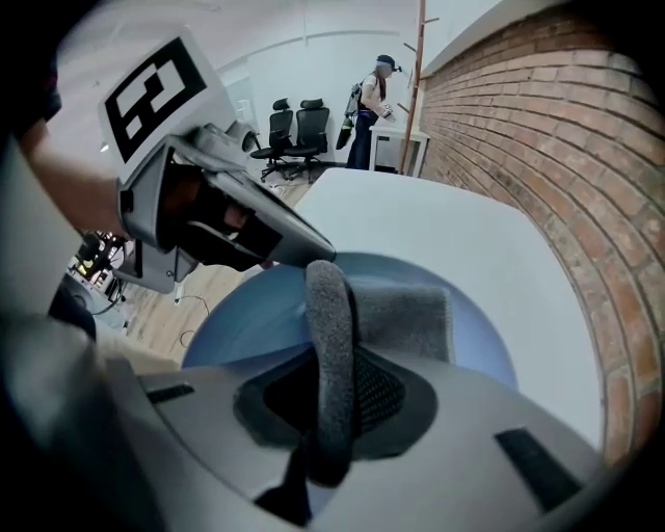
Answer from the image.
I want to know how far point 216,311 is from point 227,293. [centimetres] It's about 115.1cm.
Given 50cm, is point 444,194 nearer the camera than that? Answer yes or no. yes
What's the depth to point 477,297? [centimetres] Around 14.7cm.
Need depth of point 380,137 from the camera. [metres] About 1.363m from the camera.
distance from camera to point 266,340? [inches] 4.8in from the camera.
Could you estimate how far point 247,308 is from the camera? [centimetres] Its depth is about 12.3cm.
